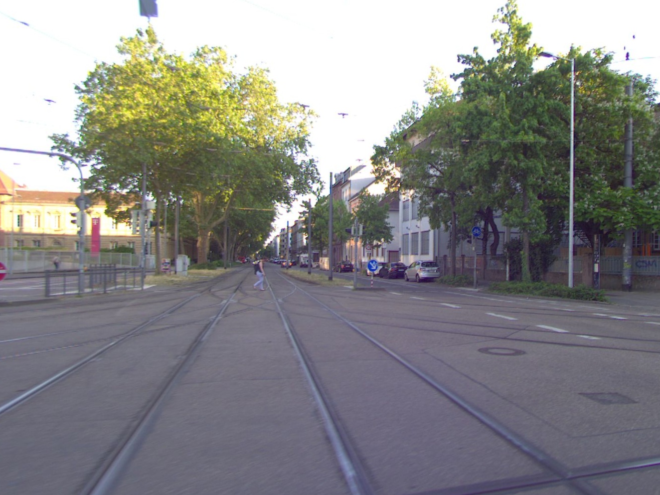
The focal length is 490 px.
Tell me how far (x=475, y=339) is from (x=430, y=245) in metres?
39.1

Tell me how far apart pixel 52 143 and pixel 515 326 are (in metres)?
30.5

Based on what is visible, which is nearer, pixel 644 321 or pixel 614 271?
pixel 644 321

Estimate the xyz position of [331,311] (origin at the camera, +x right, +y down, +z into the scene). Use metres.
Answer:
(0.07, 1.82, 14.62)

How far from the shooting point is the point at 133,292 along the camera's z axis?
21340 mm

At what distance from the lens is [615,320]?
39.1ft

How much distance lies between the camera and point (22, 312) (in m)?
14.4

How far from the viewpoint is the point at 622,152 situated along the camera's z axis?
78.5ft

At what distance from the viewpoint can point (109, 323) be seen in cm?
1189

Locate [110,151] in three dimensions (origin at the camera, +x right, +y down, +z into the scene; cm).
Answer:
(-1273, -542, 3045)

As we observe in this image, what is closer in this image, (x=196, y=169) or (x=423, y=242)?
(x=196, y=169)

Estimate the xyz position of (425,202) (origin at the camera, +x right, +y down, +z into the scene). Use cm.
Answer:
(812, -362, 4100)

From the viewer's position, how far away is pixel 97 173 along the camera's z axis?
3068 cm

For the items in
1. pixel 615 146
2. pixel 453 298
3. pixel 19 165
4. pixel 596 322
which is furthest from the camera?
pixel 19 165

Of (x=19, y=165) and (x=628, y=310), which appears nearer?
(x=628, y=310)

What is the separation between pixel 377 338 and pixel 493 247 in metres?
32.1

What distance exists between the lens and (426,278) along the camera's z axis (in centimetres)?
3525

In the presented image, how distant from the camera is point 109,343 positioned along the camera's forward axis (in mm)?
9248

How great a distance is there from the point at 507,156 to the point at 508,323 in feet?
40.3

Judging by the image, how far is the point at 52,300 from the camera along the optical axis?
16.7m

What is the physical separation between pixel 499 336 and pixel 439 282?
22859 mm

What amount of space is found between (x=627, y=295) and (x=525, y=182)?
6.64 metres

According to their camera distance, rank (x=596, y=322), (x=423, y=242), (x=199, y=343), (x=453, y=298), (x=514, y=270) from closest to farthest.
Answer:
(x=199, y=343)
(x=596, y=322)
(x=453, y=298)
(x=514, y=270)
(x=423, y=242)
